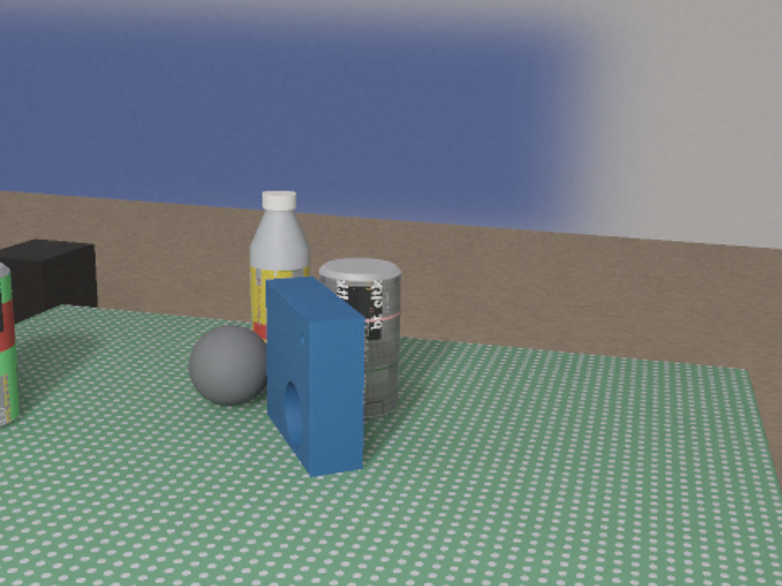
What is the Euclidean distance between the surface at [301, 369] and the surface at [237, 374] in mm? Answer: approx. 113 mm
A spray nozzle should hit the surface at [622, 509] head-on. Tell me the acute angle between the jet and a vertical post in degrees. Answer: approx. 0 degrees
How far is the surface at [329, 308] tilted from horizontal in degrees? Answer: approx. 0 degrees
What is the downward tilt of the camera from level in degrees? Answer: approx. 15 degrees
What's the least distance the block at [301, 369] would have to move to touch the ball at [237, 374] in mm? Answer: approx. 7 mm
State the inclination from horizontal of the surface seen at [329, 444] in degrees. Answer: approx. 90 degrees
